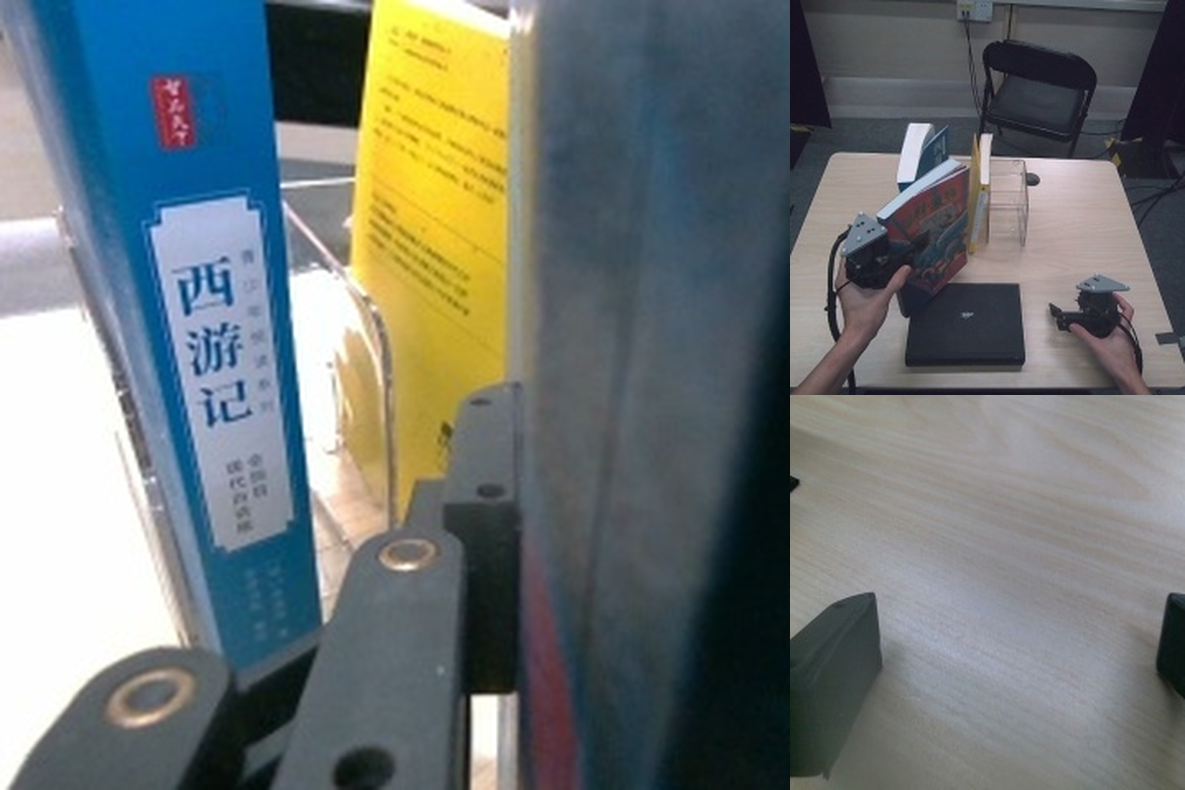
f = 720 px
> Please tell me the depth of the spot at (24, 551) as seen from the camera.
About 336 millimeters
> At what distance from the camera does the yellow book at (439, 232) appear?
About 285 millimeters
> Tell me if the spot at (433, 343) is farther away than the blue-spined book at (215, 330).
Yes
> Along the viewing direction, how far away is the spot at (442, 116)?
About 272 millimeters
> What is the distance between the camera and the spot at (209, 459)?
About 162 millimeters
> In terms of distance to the camera, which is greater: the spot at (232, 495) or the spot at (41, 419)?
The spot at (41, 419)
> please estimate depth for the spot at (343, 515)
About 363 millimeters
